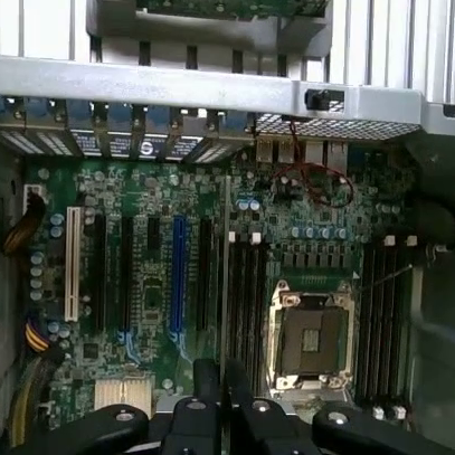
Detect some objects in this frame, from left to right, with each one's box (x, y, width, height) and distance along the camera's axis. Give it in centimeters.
- blue plastic clip: [25, 97, 24, 22], 21.6 cm
- green circuit board: [26, 148, 390, 278], 35.3 cm
- blue plastic clip: [67, 99, 25, 30], 21.7 cm
- blue plastic clip: [148, 106, 22, 28], 22.3 cm
- blue plastic clip: [222, 111, 26, 21], 23.5 cm
- red wire: [273, 121, 81, 88], 35.9 cm

